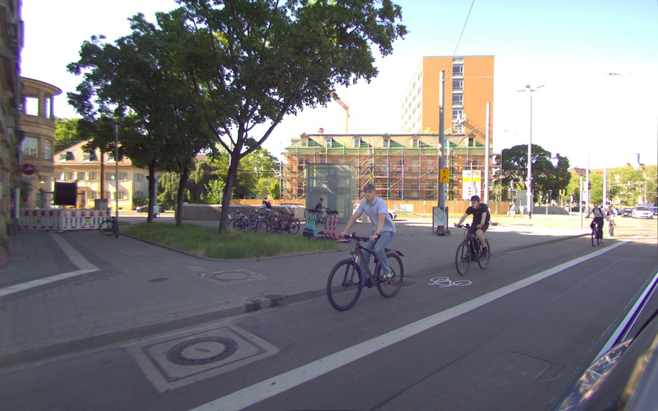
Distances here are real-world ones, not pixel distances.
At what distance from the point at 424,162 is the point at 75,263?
5831 centimetres

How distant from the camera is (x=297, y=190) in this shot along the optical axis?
61239 mm

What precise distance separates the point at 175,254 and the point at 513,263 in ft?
29.3

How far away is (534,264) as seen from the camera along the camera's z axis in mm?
8679

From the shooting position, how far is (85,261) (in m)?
7.78

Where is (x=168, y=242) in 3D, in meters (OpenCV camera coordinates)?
(-5.29, 1.34, 11.53)

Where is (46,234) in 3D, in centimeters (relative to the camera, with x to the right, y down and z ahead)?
(-1211, 140, 1479)

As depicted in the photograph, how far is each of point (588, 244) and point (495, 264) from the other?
7972mm

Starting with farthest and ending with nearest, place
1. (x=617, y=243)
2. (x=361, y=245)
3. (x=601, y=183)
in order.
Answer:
(x=601, y=183), (x=617, y=243), (x=361, y=245)

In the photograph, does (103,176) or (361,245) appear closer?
(361,245)

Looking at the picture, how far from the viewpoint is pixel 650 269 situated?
7.97 metres

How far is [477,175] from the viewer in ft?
182

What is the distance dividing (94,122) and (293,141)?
44.9 meters

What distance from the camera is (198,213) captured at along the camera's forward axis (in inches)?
1147

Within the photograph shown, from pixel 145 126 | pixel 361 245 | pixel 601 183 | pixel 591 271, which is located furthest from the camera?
pixel 601 183

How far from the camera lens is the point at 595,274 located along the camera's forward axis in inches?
296

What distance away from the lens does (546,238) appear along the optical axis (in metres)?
14.5

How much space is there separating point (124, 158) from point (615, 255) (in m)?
26.6

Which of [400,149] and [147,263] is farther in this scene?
[400,149]

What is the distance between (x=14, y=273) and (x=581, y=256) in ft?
45.1

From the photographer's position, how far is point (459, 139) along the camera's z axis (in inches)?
2423

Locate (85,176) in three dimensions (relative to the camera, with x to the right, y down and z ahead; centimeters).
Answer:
(-4118, -407, 5857)

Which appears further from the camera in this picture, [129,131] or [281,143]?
[281,143]
